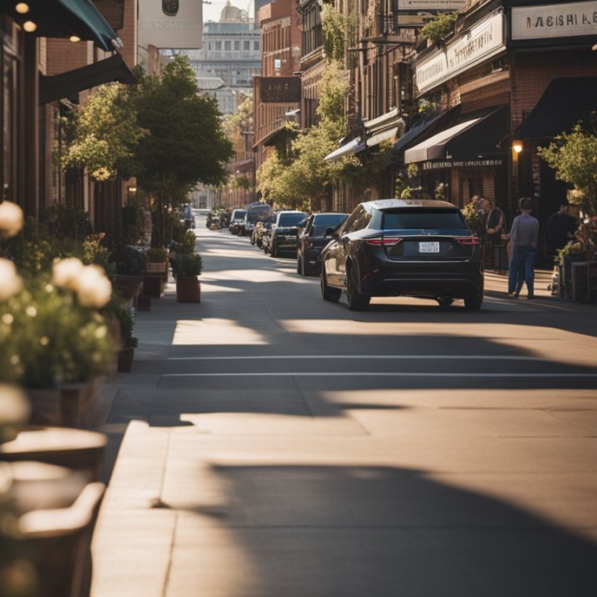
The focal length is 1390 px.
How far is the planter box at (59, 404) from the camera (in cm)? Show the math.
Edge pixels: (26, 393), (101, 386)
True size ≈ 27.5 cm
Size in the image = sqrt((101 - 26)^2 + (393 - 386)^2) = 75 px
Distance from the camera = focal length * true size / size in the image = 1390 * 27.5 / 75 = 509.7 cm
